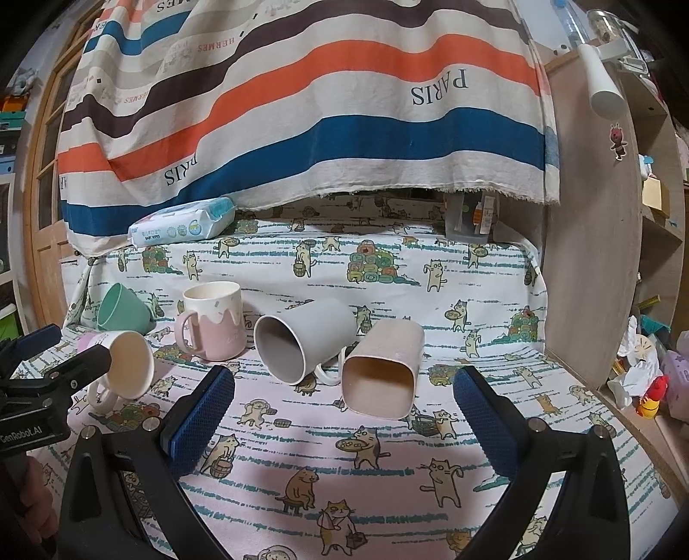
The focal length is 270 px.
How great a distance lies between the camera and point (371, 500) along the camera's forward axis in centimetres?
14.6

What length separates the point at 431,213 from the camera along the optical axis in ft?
1.69

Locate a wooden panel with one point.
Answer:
(590, 267)

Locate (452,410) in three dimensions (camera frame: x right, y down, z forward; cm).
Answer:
(11.3, 12.6, 24.2)

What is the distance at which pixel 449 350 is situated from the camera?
40.2cm

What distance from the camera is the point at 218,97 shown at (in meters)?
0.36

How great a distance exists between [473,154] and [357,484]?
0.38 m

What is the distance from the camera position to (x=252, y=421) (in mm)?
225

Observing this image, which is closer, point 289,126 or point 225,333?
point 225,333

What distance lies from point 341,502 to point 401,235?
1.211ft

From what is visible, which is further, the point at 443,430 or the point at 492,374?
the point at 492,374

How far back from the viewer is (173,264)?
39.8cm

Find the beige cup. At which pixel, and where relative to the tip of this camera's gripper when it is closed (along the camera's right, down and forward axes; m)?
(381, 370), offset (0.041, 0.054, 0.163)

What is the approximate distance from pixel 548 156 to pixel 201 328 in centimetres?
55.5

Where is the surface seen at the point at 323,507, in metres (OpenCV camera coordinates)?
(-0.015, 0.152, 0.140)

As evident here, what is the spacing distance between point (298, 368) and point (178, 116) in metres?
0.54

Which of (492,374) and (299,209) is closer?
(492,374)

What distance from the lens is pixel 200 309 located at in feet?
0.96

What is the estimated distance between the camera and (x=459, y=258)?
38.2 cm
